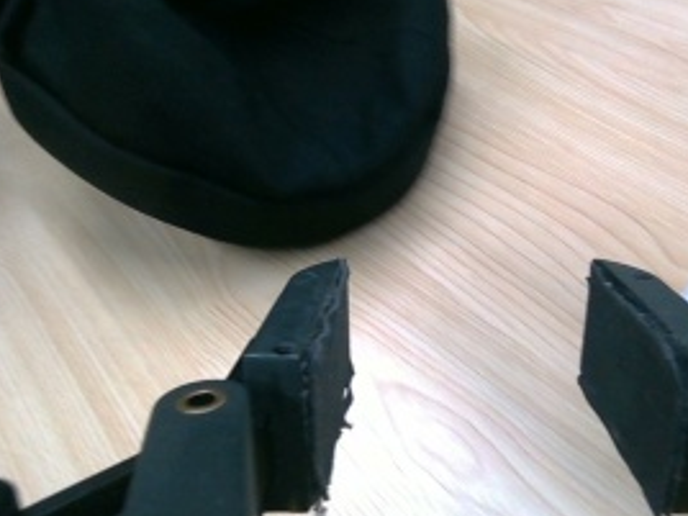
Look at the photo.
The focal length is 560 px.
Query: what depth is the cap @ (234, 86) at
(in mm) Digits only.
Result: 216
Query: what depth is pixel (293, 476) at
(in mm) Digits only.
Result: 75
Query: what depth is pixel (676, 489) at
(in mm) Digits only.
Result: 68
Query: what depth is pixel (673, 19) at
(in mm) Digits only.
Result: 330
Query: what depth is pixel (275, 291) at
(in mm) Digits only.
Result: 234
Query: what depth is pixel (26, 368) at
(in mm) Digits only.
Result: 230
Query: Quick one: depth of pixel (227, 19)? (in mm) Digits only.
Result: 221
